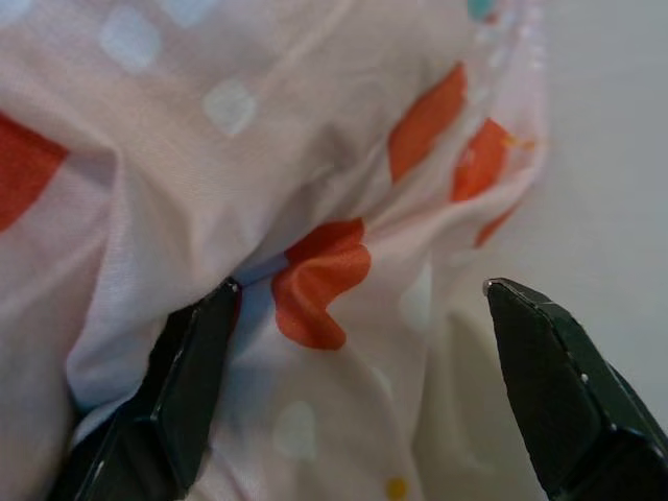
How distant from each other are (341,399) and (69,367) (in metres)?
0.063

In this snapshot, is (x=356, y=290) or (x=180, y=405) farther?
(x=356, y=290)

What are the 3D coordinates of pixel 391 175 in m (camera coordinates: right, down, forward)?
(0.014, -0.019, 0.112)

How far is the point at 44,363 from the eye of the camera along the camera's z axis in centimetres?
7.0

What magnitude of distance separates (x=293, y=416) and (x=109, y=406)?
0.041 meters

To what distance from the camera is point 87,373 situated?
0.232 feet

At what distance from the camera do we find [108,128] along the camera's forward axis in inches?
2.59

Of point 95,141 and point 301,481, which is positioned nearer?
point 95,141

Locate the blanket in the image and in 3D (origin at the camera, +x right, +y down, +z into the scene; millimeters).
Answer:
(262,209), at (-16, -8, 89)

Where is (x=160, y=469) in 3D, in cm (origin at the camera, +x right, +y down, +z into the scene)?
(-3.0, 3.7, 7.0)

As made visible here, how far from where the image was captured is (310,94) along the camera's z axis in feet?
0.276

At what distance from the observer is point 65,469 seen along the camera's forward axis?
63 mm

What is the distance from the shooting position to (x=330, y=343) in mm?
99

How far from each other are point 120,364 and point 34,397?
0.016 metres

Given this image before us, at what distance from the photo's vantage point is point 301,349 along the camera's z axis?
0.096 m

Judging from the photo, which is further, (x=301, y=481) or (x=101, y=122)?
(x=301, y=481)

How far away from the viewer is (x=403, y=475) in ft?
0.368
